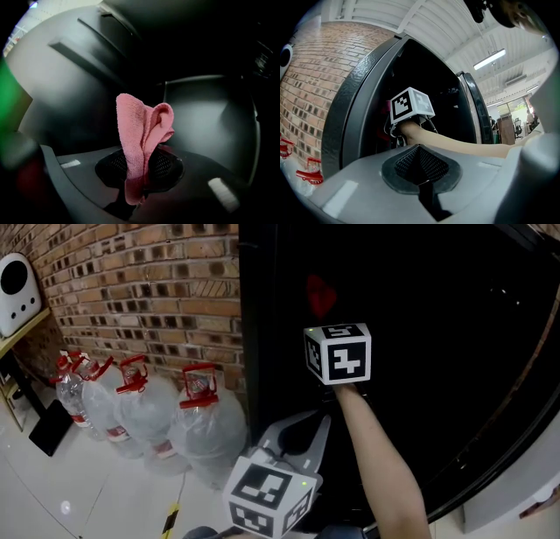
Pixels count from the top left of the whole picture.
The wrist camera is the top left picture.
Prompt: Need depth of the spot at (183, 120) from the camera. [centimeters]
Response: 15.8 centimeters

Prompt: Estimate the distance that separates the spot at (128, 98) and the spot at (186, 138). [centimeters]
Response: 16.6 centimeters

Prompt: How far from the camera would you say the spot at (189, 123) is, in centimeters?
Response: 14.6 centimeters

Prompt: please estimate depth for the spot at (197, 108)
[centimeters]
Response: 14.7 centimeters

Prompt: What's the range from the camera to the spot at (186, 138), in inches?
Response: 5.4 inches

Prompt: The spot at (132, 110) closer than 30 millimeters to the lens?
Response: No

